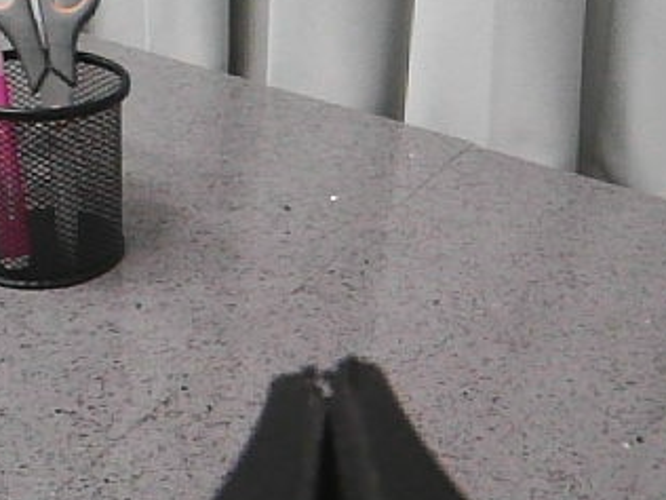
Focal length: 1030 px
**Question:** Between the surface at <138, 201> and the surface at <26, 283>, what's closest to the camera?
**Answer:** The surface at <26, 283>.

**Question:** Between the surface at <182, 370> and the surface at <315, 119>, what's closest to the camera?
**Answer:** The surface at <182, 370>.

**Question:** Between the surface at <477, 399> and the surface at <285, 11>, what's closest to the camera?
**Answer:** The surface at <477, 399>.

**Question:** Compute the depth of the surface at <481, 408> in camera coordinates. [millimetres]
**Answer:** About 461 mm.

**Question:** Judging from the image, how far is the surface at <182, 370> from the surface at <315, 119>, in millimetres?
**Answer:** About 309 mm.

